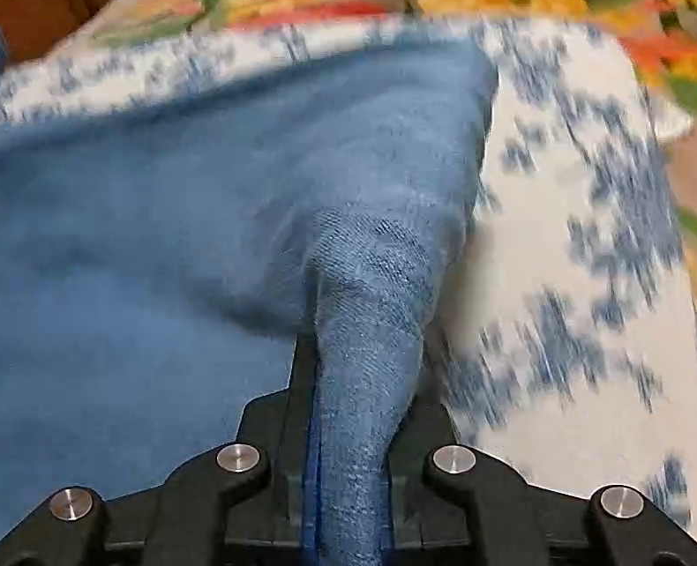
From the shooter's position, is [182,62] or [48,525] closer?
[48,525]

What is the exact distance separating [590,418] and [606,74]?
226mm

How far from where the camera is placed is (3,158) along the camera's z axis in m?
0.267

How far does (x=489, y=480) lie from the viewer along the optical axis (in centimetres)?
7.6

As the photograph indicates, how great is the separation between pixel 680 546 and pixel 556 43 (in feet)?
1.113

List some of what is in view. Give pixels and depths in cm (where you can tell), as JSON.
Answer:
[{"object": "pants", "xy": [188, 214]}, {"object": "blue-and-white cover", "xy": [579, 233], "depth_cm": 23.5}]

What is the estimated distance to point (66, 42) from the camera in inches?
40.26

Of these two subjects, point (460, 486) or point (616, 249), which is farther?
point (616, 249)

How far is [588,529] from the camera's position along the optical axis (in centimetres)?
6.9

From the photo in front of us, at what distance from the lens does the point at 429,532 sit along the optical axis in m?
0.071

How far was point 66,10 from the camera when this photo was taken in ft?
3.879

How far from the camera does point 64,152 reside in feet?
0.864

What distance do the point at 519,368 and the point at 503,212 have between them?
0.078 metres

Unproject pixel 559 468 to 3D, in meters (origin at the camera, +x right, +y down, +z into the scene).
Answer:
(0.073, 0.066, 0.177)

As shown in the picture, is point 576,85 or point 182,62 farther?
point 182,62

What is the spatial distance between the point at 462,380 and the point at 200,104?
6.76 inches

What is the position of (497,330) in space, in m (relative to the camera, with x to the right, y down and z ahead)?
(0.059, 0.019, 0.214)

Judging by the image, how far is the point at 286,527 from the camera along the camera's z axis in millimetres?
71
